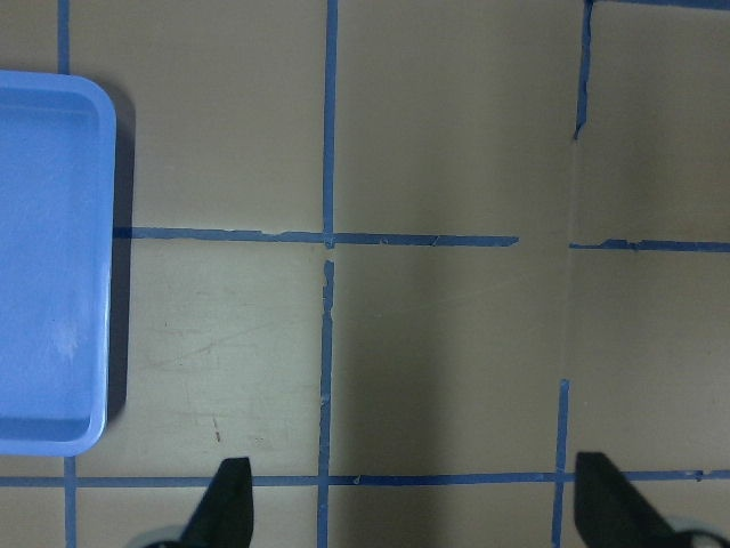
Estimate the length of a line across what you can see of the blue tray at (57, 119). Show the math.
Physical size ≈ 33.0 cm
Opposite edges: (57, 75), (57, 454)
Size in the image = 454 − 75 = 379 px
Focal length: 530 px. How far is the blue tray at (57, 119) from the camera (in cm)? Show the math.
Depth = focal length × physical size ÷ size in the image = 530 × 33.0 ÷ 379 = 46.1 cm
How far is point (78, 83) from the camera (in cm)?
44.6
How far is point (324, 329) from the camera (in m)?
0.509
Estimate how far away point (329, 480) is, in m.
0.522
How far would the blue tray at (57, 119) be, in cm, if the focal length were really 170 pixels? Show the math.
Depth = focal length × physical size ÷ size in the image = 170 × 33.0 ÷ 379 = 14.8 cm
